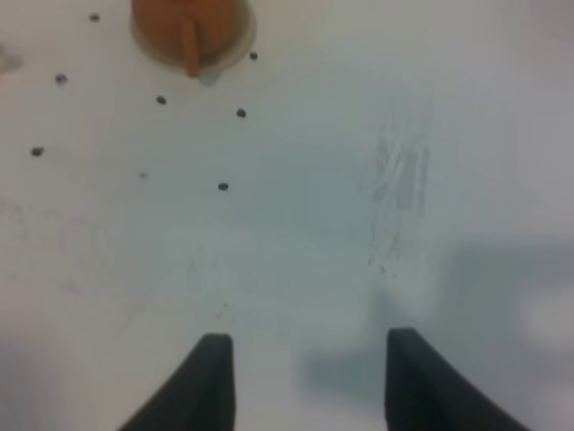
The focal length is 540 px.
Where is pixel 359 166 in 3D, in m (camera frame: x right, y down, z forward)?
(0.059, -0.042, 0.460)

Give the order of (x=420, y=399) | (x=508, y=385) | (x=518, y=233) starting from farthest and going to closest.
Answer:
(x=518, y=233) > (x=508, y=385) > (x=420, y=399)

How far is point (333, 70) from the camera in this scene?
0.495 m

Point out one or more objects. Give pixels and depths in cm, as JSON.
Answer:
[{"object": "teapot", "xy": [190, 27], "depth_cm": 43.3}]

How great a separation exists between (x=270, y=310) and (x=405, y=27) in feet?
0.979

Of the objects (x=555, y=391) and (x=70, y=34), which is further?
(x=70, y=34)

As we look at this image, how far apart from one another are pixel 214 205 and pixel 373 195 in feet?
0.427

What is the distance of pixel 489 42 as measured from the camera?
517mm

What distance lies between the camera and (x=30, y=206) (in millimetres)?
431

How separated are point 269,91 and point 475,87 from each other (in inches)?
7.32

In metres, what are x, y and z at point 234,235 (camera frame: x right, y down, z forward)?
(-0.043, 0.015, 0.430)

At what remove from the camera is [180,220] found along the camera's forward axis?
17.04 inches

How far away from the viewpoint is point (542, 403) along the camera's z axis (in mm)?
392

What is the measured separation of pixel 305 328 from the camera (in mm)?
404

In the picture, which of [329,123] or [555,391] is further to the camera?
[329,123]

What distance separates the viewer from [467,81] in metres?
0.499

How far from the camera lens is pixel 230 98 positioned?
47.9cm

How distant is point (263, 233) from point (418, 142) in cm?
15.8
